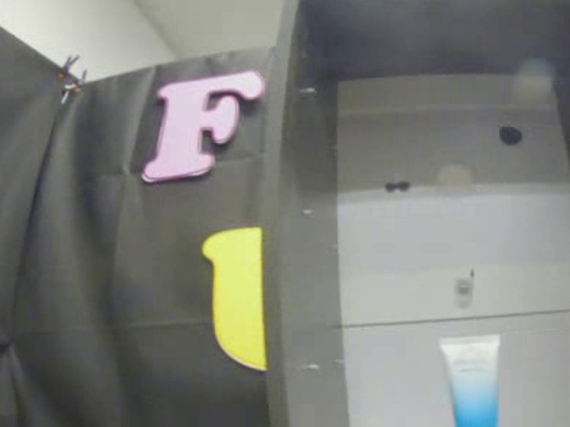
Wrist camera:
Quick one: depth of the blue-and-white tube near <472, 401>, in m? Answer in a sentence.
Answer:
The blue-and-white tube near <472, 401> appears at a camera distance of 0.34 metres.
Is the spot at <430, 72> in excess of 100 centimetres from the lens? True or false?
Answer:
False.
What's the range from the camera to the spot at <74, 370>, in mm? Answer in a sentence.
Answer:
The spot at <74, 370> sits 935 millimetres from the camera.
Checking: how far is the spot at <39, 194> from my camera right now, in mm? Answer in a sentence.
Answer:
The distance between the lens and the spot at <39, 194> is 1146 millimetres.
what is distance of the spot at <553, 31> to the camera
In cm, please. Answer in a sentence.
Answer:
The estimated depth of the spot at <553, 31> from the camera is 55 centimetres.
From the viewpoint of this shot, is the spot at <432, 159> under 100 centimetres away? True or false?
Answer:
True.
